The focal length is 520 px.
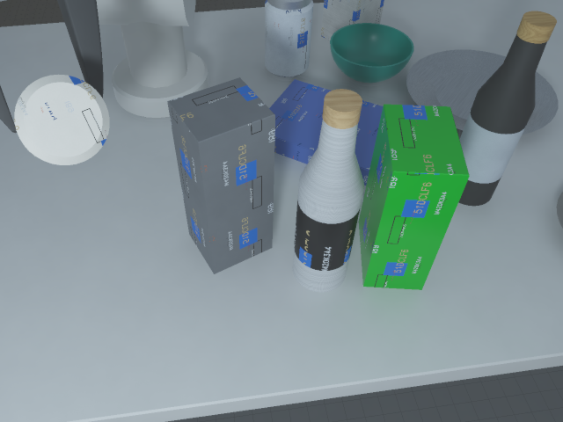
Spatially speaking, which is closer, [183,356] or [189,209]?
[183,356]

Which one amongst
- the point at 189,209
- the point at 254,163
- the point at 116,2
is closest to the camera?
the point at 254,163

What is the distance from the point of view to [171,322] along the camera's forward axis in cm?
53.8

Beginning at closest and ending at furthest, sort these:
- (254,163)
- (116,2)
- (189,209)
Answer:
1. (254,163)
2. (189,209)
3. (116,2)

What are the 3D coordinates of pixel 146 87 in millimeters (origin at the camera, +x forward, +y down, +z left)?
(750, -179, 196)

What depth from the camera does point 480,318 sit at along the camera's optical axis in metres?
0.554

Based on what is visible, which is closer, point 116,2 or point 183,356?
point 183,356

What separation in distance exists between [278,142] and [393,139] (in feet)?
0.827

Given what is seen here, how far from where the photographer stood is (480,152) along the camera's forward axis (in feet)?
1.966

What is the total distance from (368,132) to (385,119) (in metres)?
0.217

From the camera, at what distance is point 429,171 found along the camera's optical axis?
44.5 centimetres

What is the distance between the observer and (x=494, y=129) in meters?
0.572

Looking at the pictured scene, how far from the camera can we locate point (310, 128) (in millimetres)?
709

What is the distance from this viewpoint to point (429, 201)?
0.470 m

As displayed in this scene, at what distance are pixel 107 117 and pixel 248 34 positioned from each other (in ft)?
1.941

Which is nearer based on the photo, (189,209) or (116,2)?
(189,209)

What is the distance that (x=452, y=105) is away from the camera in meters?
0.789

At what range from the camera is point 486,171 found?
61.6cm

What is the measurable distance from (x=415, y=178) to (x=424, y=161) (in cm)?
1.8

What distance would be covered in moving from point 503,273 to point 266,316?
0.884 ft

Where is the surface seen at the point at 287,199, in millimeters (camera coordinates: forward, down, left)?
(659, -15, -7)

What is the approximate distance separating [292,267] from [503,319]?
8.89 inches

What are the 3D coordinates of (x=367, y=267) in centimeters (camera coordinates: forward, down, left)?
(55.4, 6.0, -9.0)
